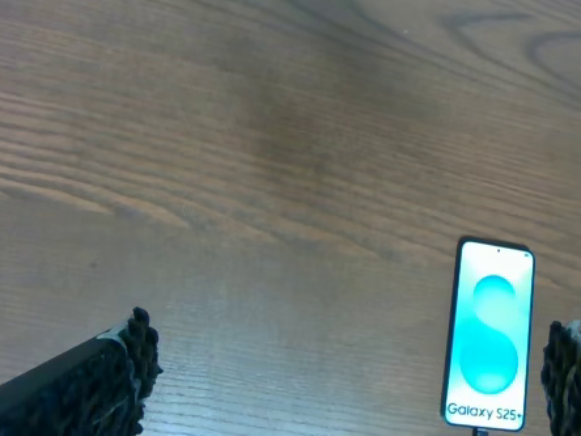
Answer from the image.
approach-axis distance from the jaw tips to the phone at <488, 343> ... 21.2 centimeters
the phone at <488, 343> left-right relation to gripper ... Right
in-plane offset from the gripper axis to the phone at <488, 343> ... Right by 11.9 centimeters, then down by 20.7 centimeters
